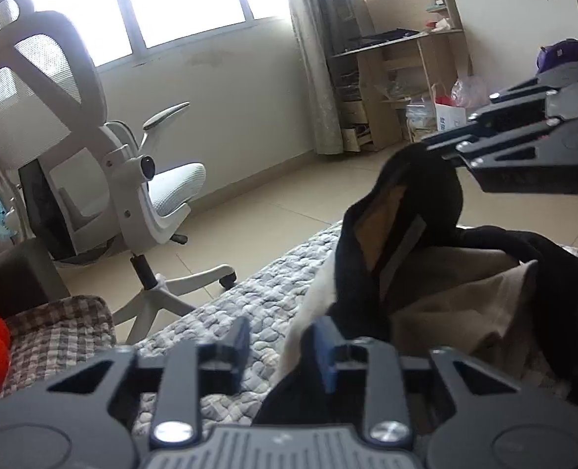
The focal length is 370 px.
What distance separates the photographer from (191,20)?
2043 mm

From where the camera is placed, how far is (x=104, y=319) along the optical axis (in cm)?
64.3

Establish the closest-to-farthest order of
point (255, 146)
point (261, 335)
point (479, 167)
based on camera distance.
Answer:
point (479, 167)
point (261, 335)
point (255, 146)

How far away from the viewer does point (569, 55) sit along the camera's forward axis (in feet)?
3.558

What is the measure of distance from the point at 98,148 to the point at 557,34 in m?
1.885

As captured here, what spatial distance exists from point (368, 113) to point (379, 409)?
2481 millimetres

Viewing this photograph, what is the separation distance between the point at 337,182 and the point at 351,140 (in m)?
0.474

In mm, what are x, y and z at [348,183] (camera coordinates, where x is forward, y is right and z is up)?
(2024, 330, 283)

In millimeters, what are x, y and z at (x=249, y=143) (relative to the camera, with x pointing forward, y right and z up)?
(2390, -261, 606)

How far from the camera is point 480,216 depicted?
4.181 ft

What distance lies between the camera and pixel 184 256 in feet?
5.754

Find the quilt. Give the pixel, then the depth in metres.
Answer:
[205,314], 0.449 metres

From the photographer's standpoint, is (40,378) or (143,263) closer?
(40,378)

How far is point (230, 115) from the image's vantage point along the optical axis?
228.7cm

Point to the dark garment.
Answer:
(481, 285)

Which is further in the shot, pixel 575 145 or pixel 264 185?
pixel 264 185

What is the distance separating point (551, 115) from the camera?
16.1 centimetres

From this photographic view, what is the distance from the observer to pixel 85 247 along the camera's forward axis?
0.799 m

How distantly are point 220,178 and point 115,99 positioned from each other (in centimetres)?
85.1
